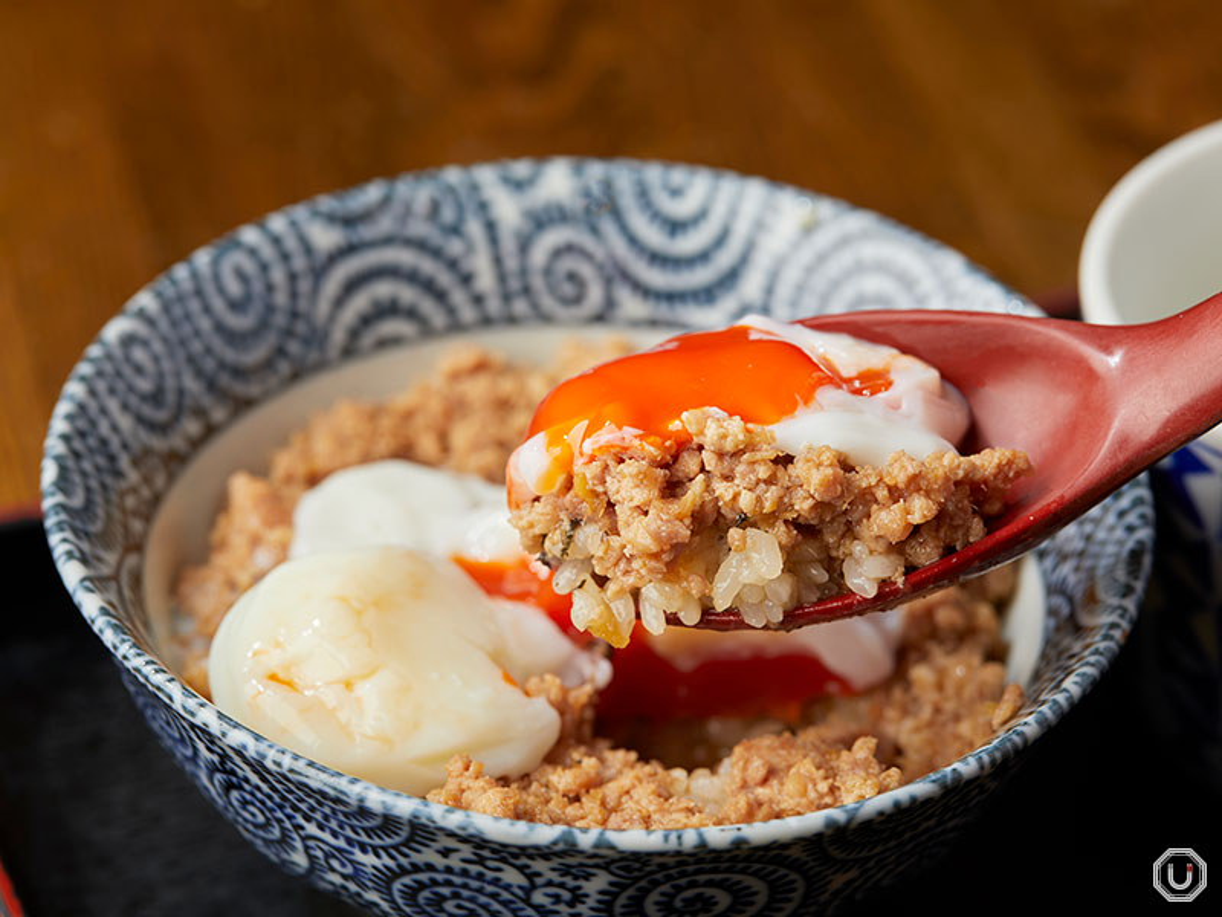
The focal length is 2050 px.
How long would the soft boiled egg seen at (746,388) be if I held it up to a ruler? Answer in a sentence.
It measures roughly 1.8 inches.
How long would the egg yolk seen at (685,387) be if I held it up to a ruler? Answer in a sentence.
It measures roughly 1.6 inches.
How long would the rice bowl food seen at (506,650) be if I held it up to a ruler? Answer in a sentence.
It measures roughly 4.0 inches.
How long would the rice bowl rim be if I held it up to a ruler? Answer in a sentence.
It measures roughly 4.1 inches.
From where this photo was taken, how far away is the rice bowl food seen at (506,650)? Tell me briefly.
Roughly 9.6 inches.
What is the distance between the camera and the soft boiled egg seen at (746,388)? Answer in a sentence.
It's about 9.0 inches away.
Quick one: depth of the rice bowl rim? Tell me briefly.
Estimated at 8.0 inches.
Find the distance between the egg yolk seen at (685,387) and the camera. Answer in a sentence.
It's about 9.0 inches away.
